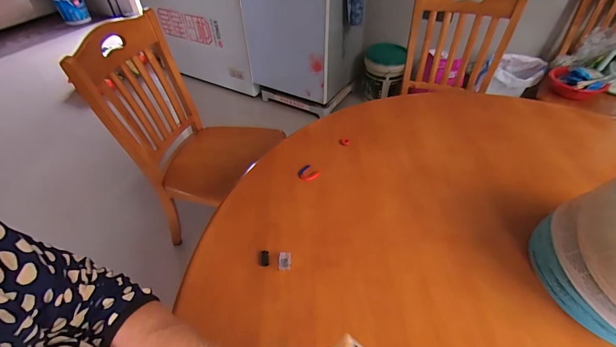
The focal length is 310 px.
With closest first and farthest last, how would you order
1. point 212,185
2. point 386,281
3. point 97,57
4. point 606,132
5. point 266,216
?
point 386,281
point 266,216
point 606,132
point 97,57
point 212,185

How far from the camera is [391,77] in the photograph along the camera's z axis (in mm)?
2039

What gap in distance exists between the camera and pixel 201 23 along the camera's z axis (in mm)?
2105

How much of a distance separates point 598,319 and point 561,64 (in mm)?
1604

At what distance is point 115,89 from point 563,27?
2.13m

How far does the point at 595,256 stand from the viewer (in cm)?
44.5

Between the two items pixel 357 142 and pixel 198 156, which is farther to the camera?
pixel 198 156

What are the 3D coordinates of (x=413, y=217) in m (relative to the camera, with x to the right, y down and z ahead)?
(0.209, 0.087, 0.621)

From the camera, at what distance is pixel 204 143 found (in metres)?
1.33

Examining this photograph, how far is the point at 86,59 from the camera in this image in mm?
909

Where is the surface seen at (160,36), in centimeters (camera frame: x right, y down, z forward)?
(-52.7, -48.9, 112.3)

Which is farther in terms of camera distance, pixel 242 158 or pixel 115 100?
pixel 242 158

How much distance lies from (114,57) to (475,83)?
1.59m

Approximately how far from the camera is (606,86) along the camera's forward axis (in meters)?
1.40

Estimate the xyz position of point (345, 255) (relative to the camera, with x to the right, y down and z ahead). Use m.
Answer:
(0.067, 0.146, 0.561)

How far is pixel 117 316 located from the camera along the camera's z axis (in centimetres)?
31.2

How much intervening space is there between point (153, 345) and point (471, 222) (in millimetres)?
567

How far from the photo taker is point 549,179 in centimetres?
66.9

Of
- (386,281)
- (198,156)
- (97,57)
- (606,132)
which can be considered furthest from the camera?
(198,156)

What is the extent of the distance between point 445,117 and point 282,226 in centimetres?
54.2

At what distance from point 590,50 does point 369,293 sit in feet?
6.25

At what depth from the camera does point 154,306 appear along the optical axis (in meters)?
0.33

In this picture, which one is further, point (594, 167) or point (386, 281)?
point (594, 167)
